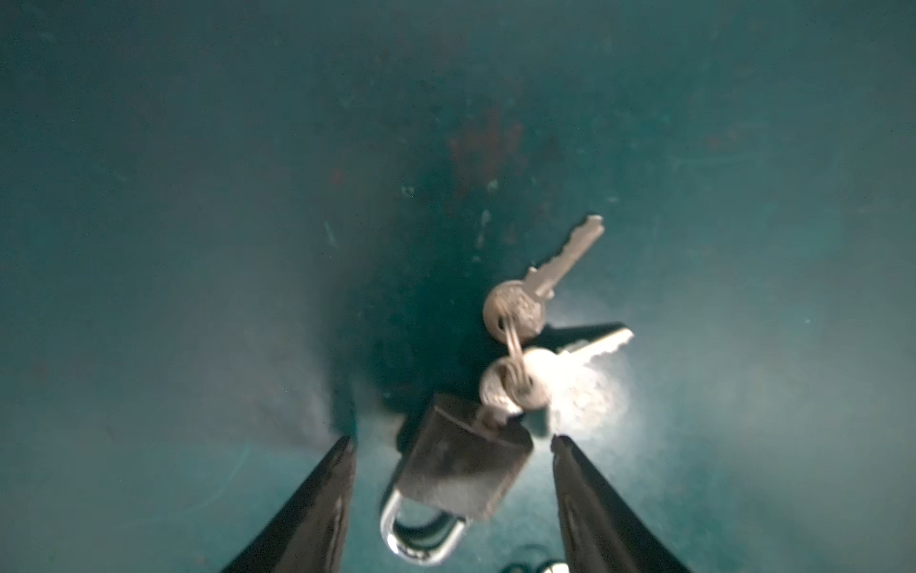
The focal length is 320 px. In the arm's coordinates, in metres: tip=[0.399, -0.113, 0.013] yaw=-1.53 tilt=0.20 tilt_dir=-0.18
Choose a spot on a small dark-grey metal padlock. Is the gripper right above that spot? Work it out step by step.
Small dark-grey metal padlock: pixel (463, 468)
Where the gripper would land: (449, 460)
Gap right in the image ≈ 0.004 m
Gap up in the image ≈ 0.001 m
Image right, in the arm's axes = (cos(yaw), sin(yaw)) = (cos(-1.53), sin(-1.53)) = (0.041, -0.999)
Image up, in the arm's axes = (-sin(yaw), cos(yaw)) = (0.999, 0.041)
Move = gap right × image right + gap up × image up = 0.004 × (0.041, -0.999) + 0.001 × (0.999, 0.041) = (0.001, -0.004) m
Goal = tip + move = (0.399, -0.113) + (0.001, -0.004) = (0.400, -0.117) m
Distance to move = √(0.001² + (-0.004)²) = 0.004 m
Lined up (within 0.02 m)? 0.004 < 0.02, so yes
